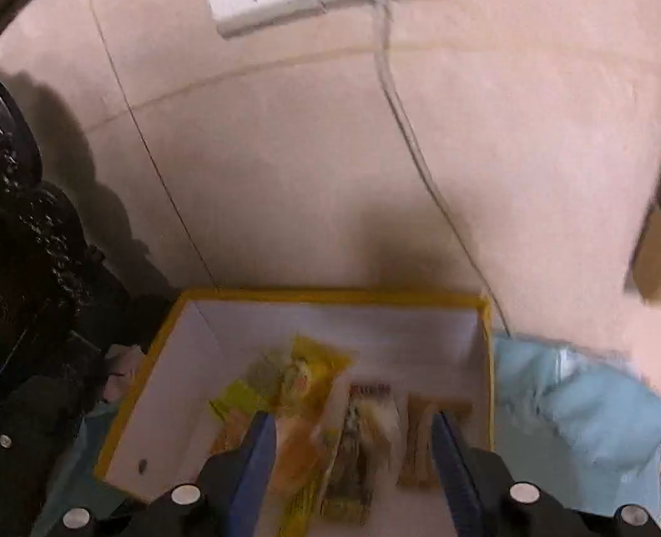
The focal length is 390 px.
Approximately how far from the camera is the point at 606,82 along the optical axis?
20.0cm

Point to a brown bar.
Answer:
(423,433)

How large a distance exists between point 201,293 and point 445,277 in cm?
26.1

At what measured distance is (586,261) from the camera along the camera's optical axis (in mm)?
303

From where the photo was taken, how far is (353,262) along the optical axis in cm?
39.1

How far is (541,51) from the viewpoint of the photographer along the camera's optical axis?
0.675 ft

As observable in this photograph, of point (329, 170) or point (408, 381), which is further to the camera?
point (408, 381)

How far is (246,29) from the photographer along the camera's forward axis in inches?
9.97

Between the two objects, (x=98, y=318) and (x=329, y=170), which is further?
(x=98, y=318)

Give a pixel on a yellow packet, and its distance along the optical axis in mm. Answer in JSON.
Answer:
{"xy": [310, 383], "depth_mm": 370}

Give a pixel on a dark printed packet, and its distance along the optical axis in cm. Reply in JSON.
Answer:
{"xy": [360, 451], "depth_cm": 33.6}

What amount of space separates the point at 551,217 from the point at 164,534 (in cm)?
33.5

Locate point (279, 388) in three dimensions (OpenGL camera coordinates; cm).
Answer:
(-5.6, -12.7, -39.8)

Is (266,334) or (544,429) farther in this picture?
(266,334)

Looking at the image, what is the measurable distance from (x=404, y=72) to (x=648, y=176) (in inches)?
8.30

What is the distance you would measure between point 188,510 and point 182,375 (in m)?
0.360

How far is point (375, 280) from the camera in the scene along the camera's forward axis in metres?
0.400

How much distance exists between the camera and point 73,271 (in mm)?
404

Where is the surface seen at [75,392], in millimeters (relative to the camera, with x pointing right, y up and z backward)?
(-347, -152, -420)

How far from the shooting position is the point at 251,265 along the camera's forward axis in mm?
438

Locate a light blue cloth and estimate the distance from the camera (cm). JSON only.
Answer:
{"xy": [568, 407], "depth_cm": 31.5}
